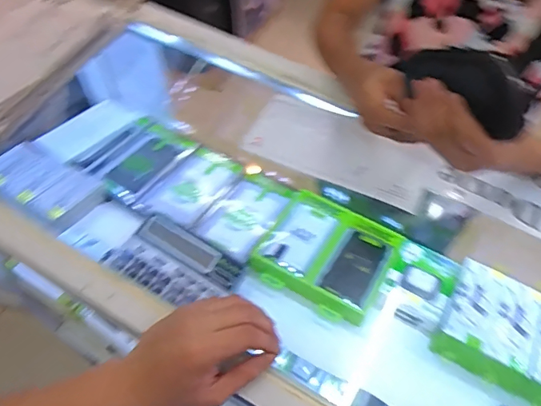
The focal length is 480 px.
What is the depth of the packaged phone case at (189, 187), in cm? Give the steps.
Edge pixels: (146, 214), (211, 151)
True span ≈ 16.1 cm
Span in the image = √((211 − 146)² + (214 − 151)²) = 91 px
Depth = focal length × true span / span in the image = 480 × 16.1 / 91 = 84.9 cm
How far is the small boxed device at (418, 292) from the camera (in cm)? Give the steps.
Edge pixels: (436, 252), (402, 321)
True span ≈ 12.0 cm
Span in the image = √((436 − 402)² + (321 − 252)²) = 77 px
Depth = focal length × true span / span in the image = 480 × 12.0 / 77 = 74.8 cm
